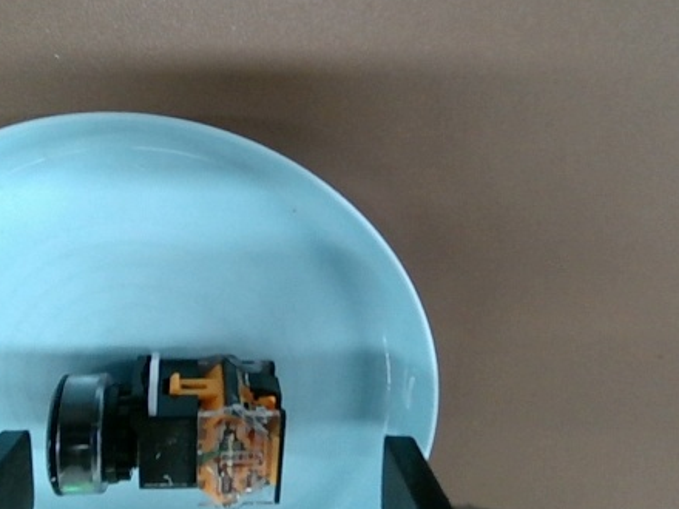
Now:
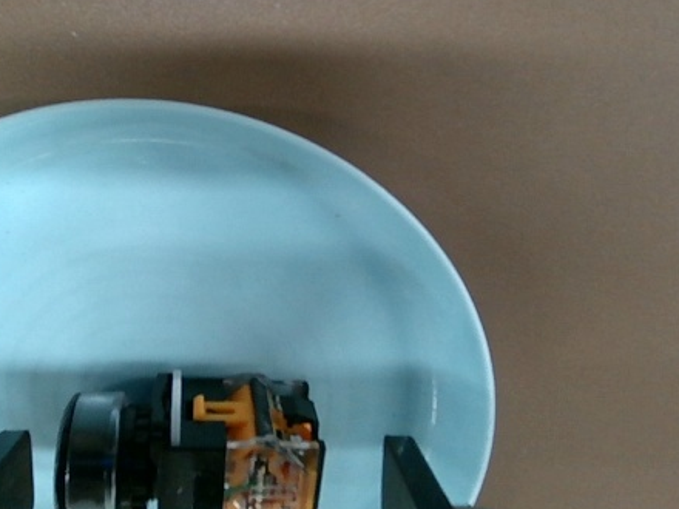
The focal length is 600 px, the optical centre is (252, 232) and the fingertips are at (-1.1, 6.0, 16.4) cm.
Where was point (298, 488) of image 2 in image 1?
[263, 452]
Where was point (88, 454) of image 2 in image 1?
[76, 426]
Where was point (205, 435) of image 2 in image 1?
[180, 407]
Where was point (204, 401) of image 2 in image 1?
[179, 379]
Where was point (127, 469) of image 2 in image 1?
[111, 439]
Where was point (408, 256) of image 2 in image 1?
[360, 250]
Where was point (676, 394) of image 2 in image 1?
[606, 365]
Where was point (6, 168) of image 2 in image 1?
[1, 175]
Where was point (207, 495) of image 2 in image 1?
[182, 460]
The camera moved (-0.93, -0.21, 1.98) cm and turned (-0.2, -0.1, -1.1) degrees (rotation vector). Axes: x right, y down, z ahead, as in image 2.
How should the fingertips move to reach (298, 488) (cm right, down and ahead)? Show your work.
Match in image 1: (263, 452)
Lens distortion: small
Corrected for the turn = (263, 452) rotated by (0.2, 0.1, 1.1) degrees = (260, 450)
Shift in x = 260 − 298 = -38 px
Pixels from centre = 260 − 252 = 8 px
Depth = (focal length × move right − pixels from centre × move ahead) ÷ shift = (600 × (-0.93) − 8 × 1.98) ÷ (-38) = (-558 − 15.84) ÷ (-38) = -573.84 ÷ (-38) = 15.1 cm
Right of the camera = (x − centre x) × depth ÷ focal length = (298 − 252) × 15.1 ÷ 600 = 1.2 cm
Down from the camera = (y − centre y) × depth ÷ focal length = (488 − 232) × 15.1 ÷ 600 = 6.4 cm
From the fingertips = (right, down, depth) − fingertips = (1.2, 6.4, 15.1) − (-1.1, 6.0, 16.4) = (2.3, 0.4, -1.3) cm
If I closed now, would that point be between the fingertips? maybe
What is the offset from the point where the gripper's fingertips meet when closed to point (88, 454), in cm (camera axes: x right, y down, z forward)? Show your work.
Match in image 1: (76, 426)
Lens distortion: small
Corrected for the turn = (76, 426) rotated by (0.2, 0.1, 1.1) degrees = (74, 420)
Shift in y = 420 − 454 = -34 px
Pixels from centre = 420 − 232 = 188 px
Depth = (focal length × move down − pixels from centre × move ahead) ÷ shift = (600 × (-0.21) − 188 × 1.98) ÷ (-34) = (-126 − 372.24) ÷ (-34) = -498.24 ÷ (-34) = 14.7 cm
Right of the camera = (x − centre x) × depth ÷ focal length = (88 − 252) × 14.7 ÷ 600 = -4.0 cm
Down from the camera = (y − centre y) × depth ÷ focal length = (454 − 232) × 14.7 ÷ 600 = 5.4 cm
From the fingertips = (right, down, depth) − fingertips = (-4.0, 5.4, 14.7) − (-1.1, 6.0, 16.4) = (-2.9, -0.6, -1.7) cm
If I closed now, would that point be between the fingertips? maybe
